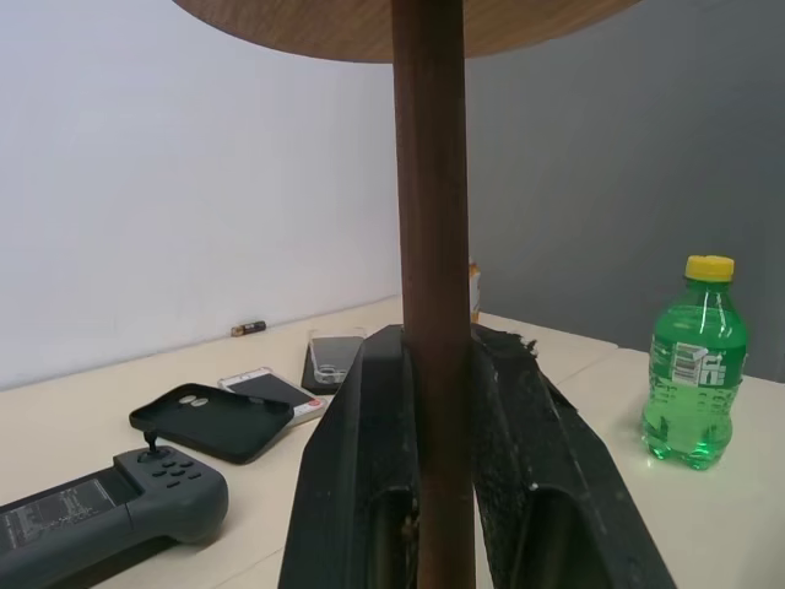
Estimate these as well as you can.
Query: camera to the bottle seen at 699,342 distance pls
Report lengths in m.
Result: 0.35m.
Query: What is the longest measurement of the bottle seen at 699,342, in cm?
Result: 16cm.
